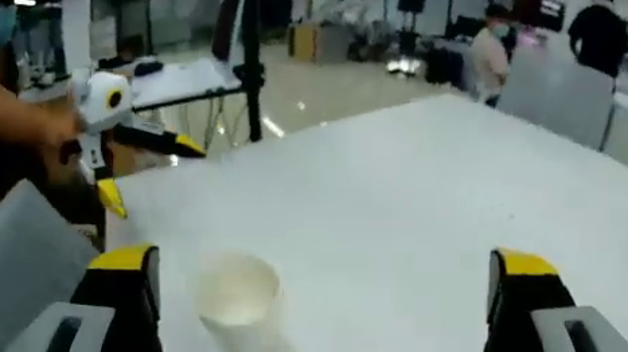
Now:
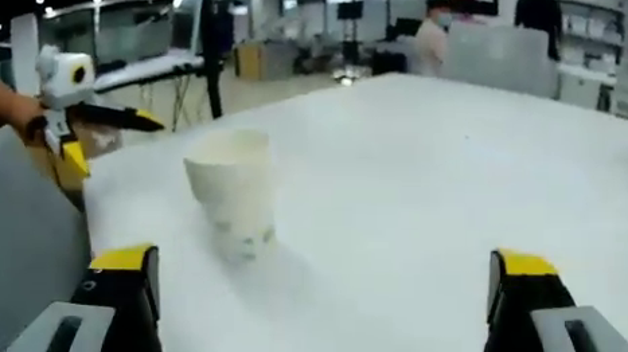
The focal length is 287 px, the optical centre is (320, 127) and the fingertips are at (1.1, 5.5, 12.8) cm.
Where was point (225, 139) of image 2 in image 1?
[234, 266]
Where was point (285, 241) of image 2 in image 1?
[296, 318]
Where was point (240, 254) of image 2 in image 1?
out of view
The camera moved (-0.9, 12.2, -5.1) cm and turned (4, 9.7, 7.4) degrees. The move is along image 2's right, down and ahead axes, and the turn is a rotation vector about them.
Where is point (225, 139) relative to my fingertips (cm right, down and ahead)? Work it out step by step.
Match in image 1: (234, 266)
Lens distortion: too large to triangulate
Estimated depth: about 24.2 cm
Right of the camera: about -8.4 cm
Down from the camera: about 1.1 cm
Offset = (right, down, depth) - fingertips = (-8.4, 1.1, 24.2) - (1.1, 5.5, 12.8) = (-9.5, -4.4, 11.4) cm
Is that point where the fingertips would close? no
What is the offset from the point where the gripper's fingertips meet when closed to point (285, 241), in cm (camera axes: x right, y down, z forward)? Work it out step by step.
Match in image 1: (296, 318)
Lens distortion: too large to triangulate
Estimated depth: about 26.8 cm
Right of the camera: about -3.5 cm
Down from the camera: about 11.4 cm
Offset = (right, down, depth) - fingertips = (-3.5, 11.4, 26.8) - (1.1, 5.5, 12.8) = (-4.6, 5.9, 14.0) cm
Is that point where the fingertips would close? no
